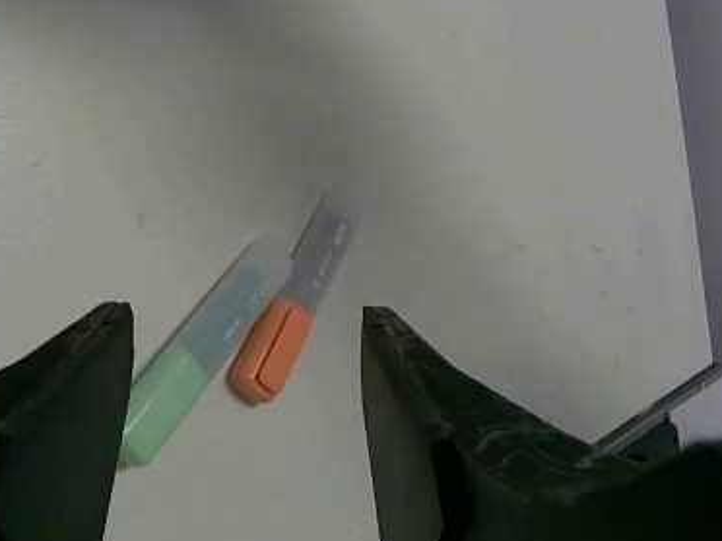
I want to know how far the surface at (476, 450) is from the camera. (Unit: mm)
80 millimeters.
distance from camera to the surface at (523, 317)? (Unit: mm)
It's about 529 millimeters away.
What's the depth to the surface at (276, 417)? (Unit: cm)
It's roughly 35.3 centimeters from the lens.
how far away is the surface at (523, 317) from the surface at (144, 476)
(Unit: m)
Around 0.306 meters.
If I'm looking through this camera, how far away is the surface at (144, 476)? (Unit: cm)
Roughly 29.8 centimeters.
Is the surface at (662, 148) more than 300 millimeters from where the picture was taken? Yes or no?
Yes
